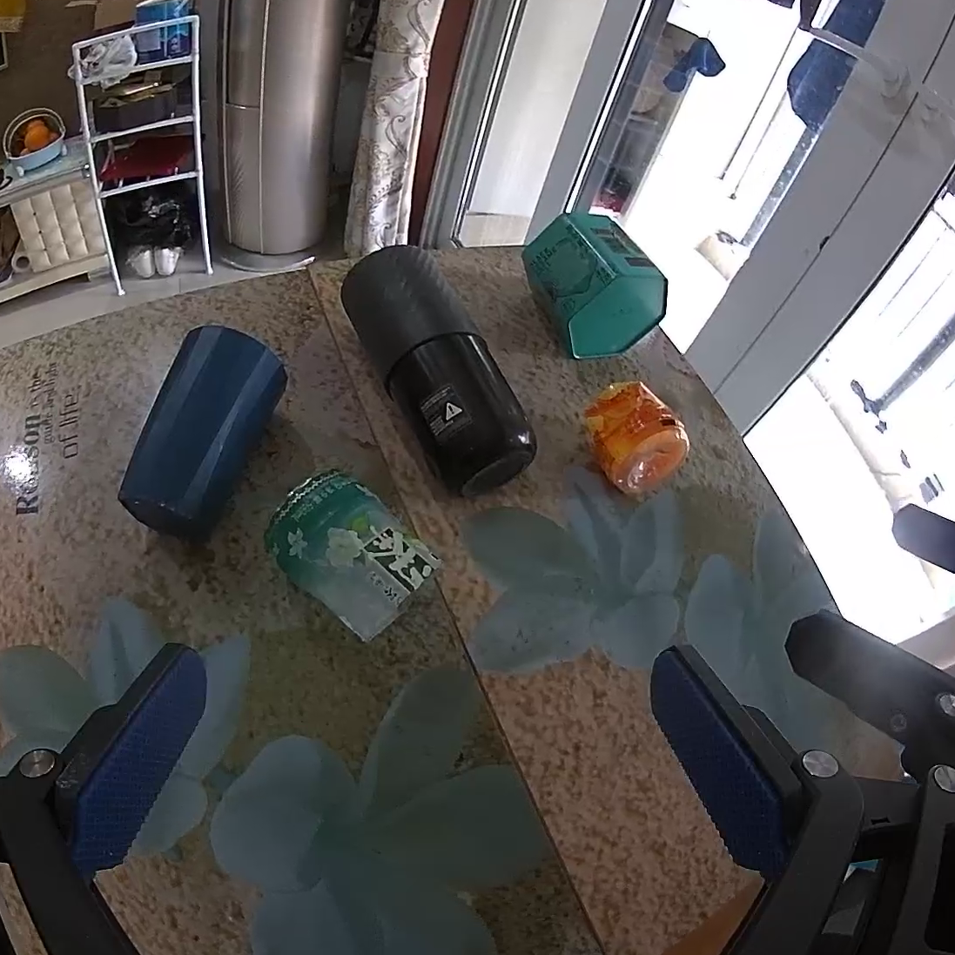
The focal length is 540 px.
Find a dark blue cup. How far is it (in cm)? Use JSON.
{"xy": [205, 433], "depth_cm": 28.2}
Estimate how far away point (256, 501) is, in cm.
32.8
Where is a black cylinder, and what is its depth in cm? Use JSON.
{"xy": [440, 379], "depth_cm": 31.7}
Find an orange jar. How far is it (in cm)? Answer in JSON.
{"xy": [635, 436], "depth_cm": 33.8}
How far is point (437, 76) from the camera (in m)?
1.17
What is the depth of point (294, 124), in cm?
120.1
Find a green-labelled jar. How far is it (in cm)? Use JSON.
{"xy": [353, 551], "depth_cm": 25.6}
